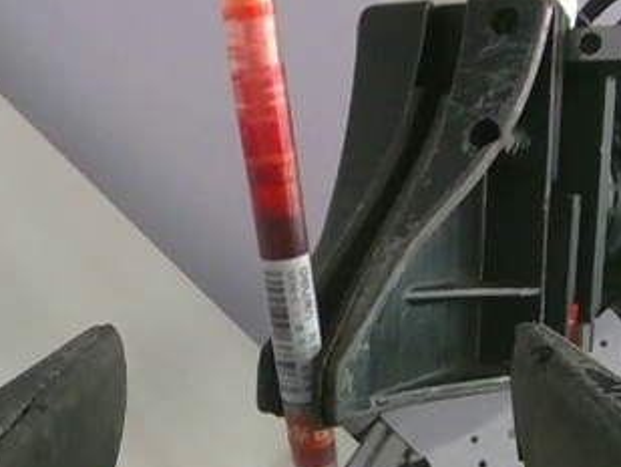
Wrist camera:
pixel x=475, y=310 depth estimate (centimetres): 21.8
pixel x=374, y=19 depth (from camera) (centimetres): 23.9
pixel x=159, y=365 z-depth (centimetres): 75.8
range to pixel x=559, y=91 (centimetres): 22.6
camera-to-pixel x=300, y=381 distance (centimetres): 16.8
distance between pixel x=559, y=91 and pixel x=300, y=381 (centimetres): 11.1
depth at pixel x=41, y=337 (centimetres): 69.0
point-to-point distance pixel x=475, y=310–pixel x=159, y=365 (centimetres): 57.6
